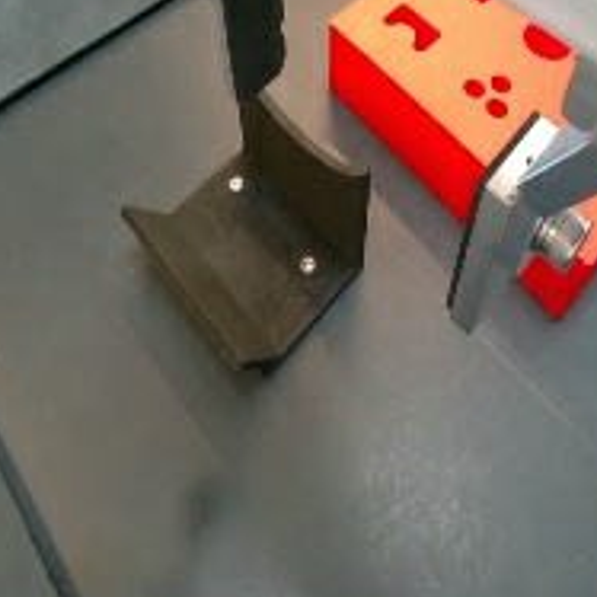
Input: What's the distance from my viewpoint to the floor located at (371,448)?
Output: Depth: 29.3cm.
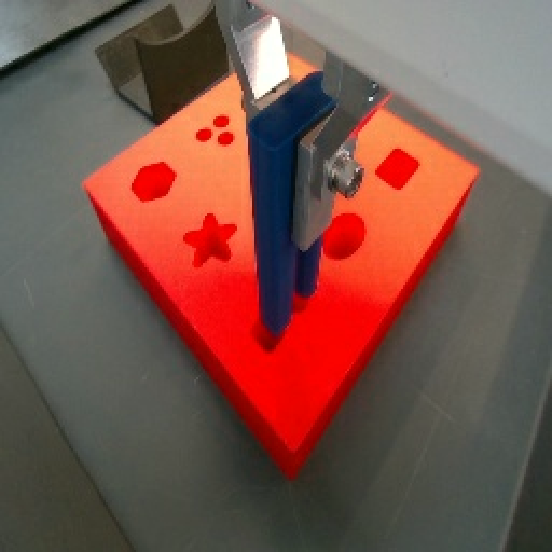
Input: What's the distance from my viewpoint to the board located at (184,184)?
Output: Depth: 26.7cm.
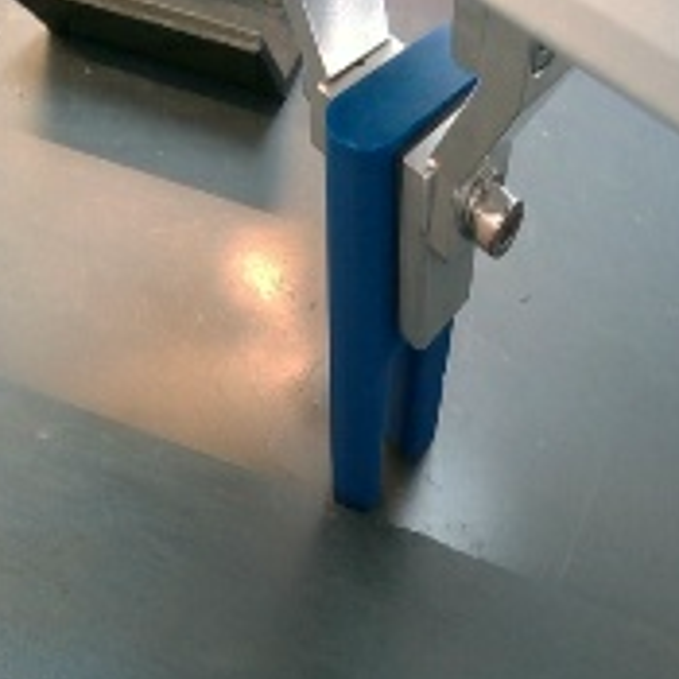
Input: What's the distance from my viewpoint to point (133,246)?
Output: Depth: 23.6cm.
